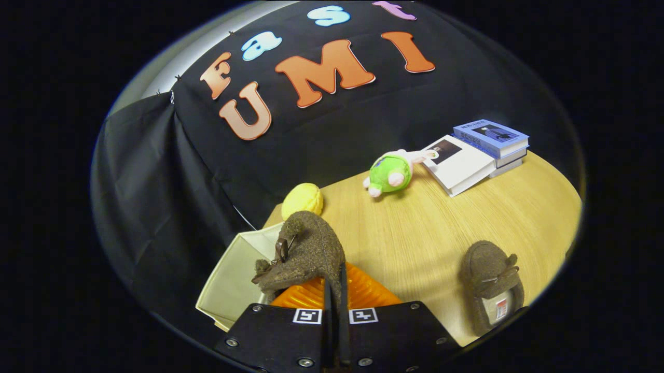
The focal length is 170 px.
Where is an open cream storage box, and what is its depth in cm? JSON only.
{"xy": [233, 280], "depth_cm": 28.2}
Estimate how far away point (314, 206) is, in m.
0.547
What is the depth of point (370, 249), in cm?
35.9
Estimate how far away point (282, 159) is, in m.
0.797
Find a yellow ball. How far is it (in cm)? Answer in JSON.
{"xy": [302, 199], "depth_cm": 53.6}
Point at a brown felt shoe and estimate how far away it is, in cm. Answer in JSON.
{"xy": [306, 254], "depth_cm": 13.2}
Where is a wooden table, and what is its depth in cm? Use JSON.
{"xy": [425, 228], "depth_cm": 33.1}
